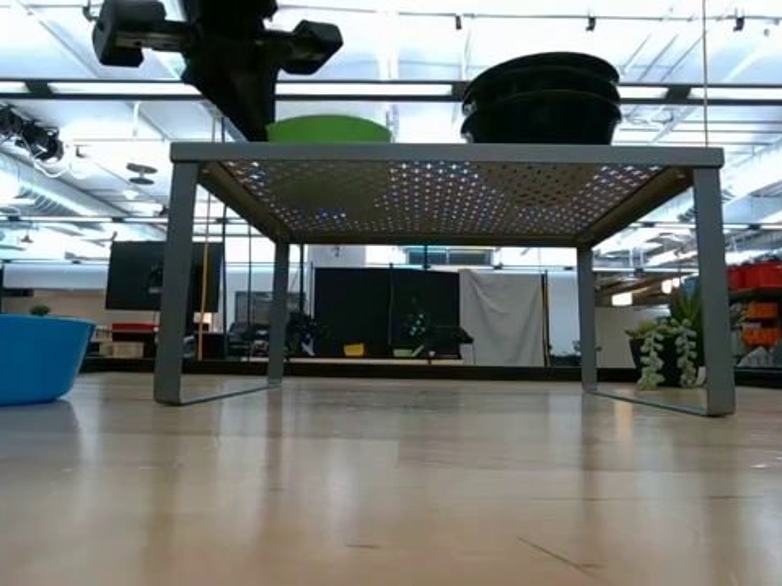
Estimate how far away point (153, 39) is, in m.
0.361
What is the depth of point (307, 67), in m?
0.477
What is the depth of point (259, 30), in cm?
40.2
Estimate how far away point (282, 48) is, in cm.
39.9
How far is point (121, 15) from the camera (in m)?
0.324
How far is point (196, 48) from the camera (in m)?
0.374
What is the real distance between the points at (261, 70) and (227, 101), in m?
0.035
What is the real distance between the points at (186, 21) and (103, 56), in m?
0.064
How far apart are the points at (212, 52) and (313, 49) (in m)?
0.103
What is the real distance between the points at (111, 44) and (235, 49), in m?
0.078
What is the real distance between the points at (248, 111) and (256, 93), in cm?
2.6
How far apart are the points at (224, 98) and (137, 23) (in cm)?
8.2
